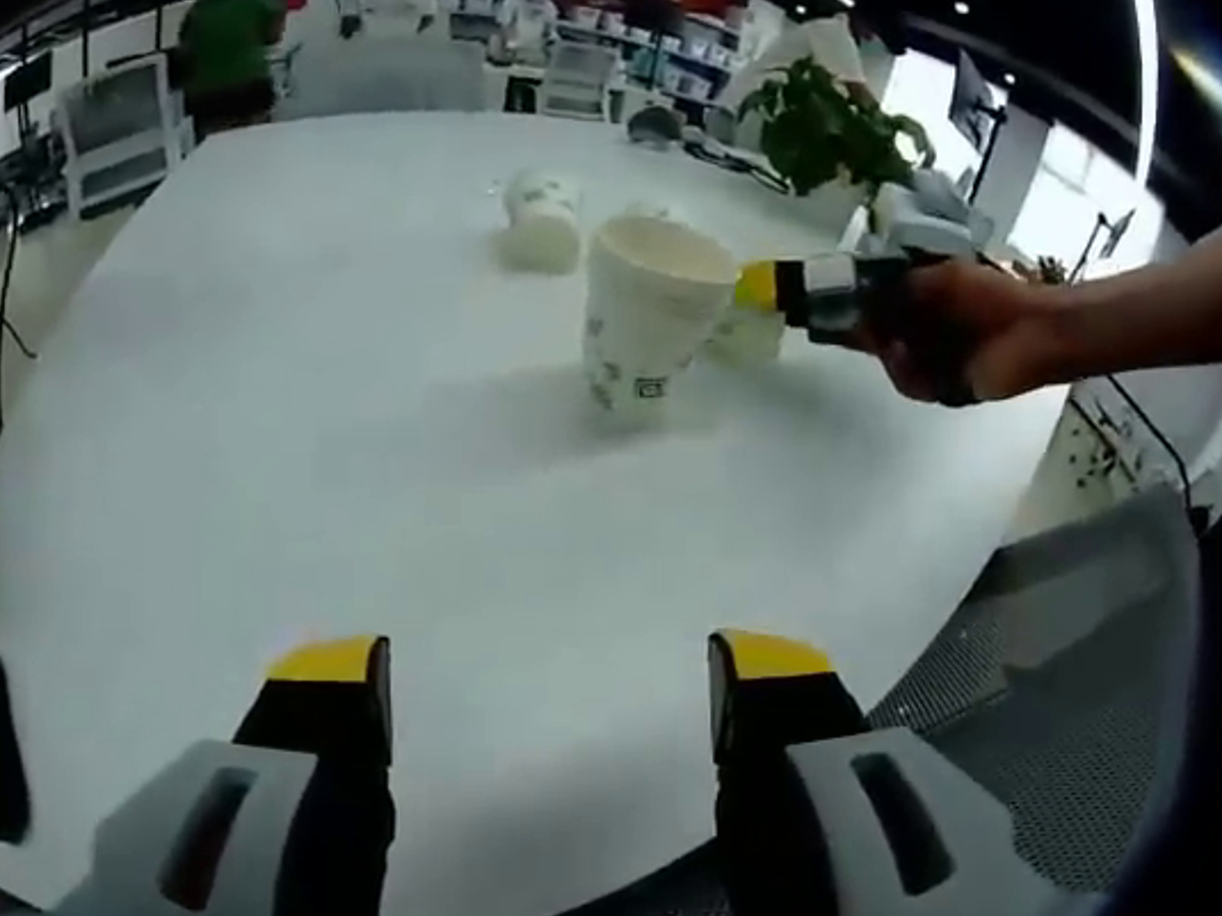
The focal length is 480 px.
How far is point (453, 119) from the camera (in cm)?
85.9
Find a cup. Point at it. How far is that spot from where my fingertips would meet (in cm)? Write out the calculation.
Where the fingertips would meet: at (536, 603), depth ≈ 12.4 cm
Cup: at (658, 295), depth ≈ 20.5 cm
Forward = object depth − fingertip depth = 20.5 − 12.4 = 8.1 cm
Right of the fingertips ≈ 5.3 cm
Down from the fingertips ≈ -10.4 cm
Distance = √(forward² + right² + down²) = √(8.1² + 5.3² + (-10.4)²) = 14.2 cm
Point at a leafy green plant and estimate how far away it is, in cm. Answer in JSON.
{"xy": [825, 131], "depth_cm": 57.6}
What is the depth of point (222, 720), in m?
0.128
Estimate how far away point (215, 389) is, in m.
0.247
